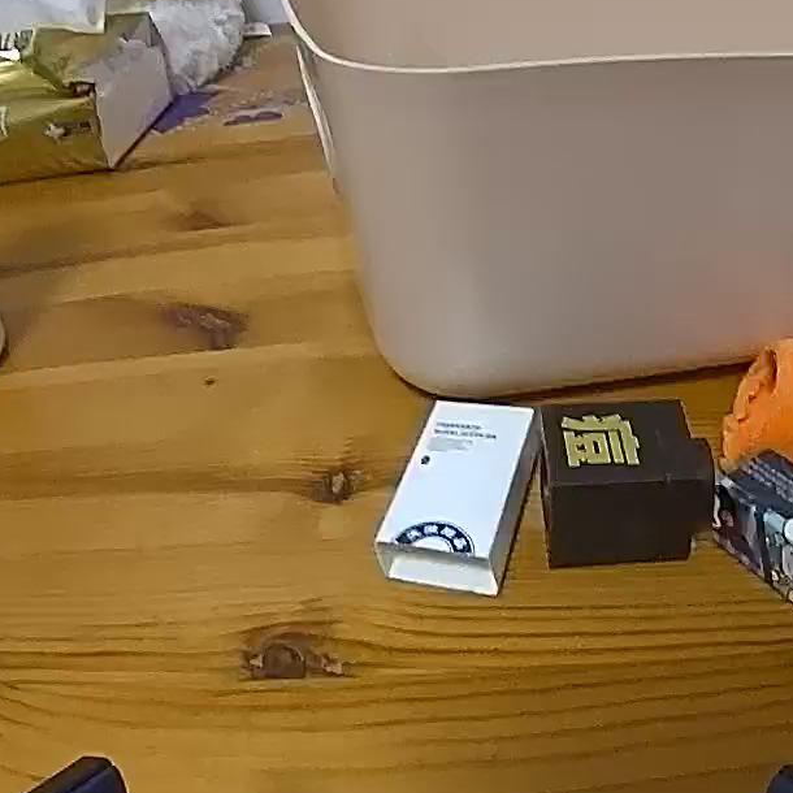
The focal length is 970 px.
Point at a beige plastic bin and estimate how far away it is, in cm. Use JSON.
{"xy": [710, 212], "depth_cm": 25.6}
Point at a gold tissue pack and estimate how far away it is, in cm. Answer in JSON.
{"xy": [33, 103], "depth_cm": 44.7}
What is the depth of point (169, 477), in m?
0.30
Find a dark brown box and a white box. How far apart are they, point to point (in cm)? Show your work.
Dark brown box: pixel (623, 482), depth: about 24.2 cm
White box: pixel (460, 493), depth: about 26.4 cm
Difference across the image: about 4.1 cm
Depth difference = 26.4 - 24.2 = 2.2 cm
Total distance = sqrt(difference across the image^2 + depth difference^2) = sqrt(4.1^2 + 2.2^2) = 4.7 cm
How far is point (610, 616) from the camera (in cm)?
25.3
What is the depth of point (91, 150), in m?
0.46
